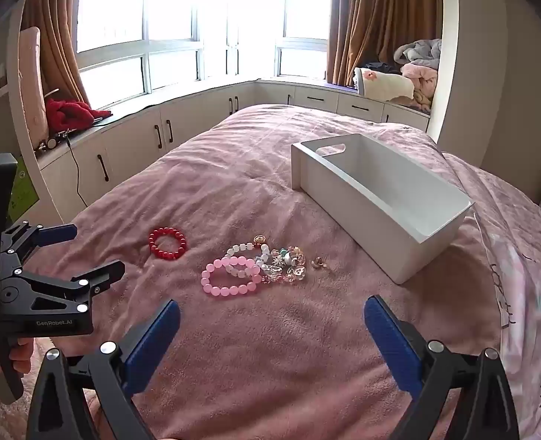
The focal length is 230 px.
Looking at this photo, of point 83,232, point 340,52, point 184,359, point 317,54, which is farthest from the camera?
point 317,54

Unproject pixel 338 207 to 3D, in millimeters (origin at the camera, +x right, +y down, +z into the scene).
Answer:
(109, -20, 355)

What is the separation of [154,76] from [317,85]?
1.317 meters

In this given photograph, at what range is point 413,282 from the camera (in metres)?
0.271

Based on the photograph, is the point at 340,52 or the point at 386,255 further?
the point at 340,52

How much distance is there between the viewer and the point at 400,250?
0.810 feet

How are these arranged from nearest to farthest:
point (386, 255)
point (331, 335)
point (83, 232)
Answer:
point (331, 335)
point (386, 255)
point (83, 232)

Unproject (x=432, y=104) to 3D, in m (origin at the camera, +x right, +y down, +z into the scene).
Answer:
(1.204, -0.891, 1.234)

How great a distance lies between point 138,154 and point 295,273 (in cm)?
99.0

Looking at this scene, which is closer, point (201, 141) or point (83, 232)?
point (83, 232)

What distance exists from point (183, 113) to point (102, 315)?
117.2 centimetres

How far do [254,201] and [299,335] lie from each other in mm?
249

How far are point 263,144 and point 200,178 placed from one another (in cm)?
22.2

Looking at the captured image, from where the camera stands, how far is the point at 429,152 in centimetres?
52.8

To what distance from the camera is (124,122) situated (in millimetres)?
790

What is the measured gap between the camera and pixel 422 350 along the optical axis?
62 mm

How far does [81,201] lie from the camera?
68.6 centimetres

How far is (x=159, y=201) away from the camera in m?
0.410

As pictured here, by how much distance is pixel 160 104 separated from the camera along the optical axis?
0.944m

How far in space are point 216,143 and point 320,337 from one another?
54.7 centimetres

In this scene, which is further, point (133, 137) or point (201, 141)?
point (133, 137)

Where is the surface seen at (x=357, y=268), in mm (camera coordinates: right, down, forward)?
(125, 69, 307)

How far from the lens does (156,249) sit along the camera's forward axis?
0.325 meters
